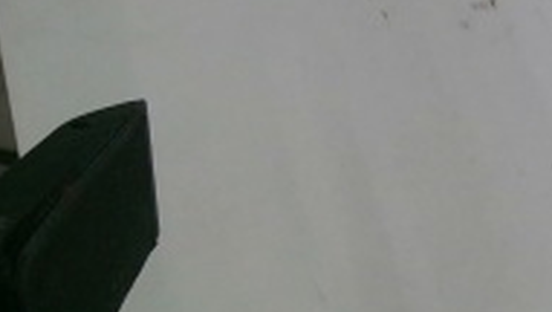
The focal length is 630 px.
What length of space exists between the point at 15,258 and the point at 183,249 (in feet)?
0.75

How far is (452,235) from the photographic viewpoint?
28.6 centimetres

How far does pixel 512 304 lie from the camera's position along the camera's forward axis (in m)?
0.28

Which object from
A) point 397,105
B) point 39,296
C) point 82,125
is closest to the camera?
point 39,296

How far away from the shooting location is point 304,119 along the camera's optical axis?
30.4 cm

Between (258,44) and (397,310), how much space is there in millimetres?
143

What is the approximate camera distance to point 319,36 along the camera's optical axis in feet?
1.03

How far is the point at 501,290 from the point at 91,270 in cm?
23.8

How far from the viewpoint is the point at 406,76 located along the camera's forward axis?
306 millimetres

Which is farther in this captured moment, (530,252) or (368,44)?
(368,44)

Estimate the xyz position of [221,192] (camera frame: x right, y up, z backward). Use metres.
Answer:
(-0.024, -0.016, -0.298)

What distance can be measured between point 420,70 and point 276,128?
78 millimetres

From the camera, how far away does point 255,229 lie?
293mm

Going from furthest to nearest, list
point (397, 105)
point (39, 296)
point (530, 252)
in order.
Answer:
1. point (397, 105)
2. point (530, 252)
3. point (39, 296)

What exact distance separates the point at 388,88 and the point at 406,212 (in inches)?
2.43

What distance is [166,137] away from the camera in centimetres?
30.6

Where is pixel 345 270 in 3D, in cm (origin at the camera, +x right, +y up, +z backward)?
(3.2, -5.1, -28.6)

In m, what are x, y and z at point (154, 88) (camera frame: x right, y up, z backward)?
(-0.058, 0.034, -0.313)

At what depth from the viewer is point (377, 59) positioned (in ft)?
1.01

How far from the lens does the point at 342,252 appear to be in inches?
11.33

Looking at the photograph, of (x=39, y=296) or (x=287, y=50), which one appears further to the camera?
(x=287, y=50)

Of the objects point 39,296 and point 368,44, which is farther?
point 368,44
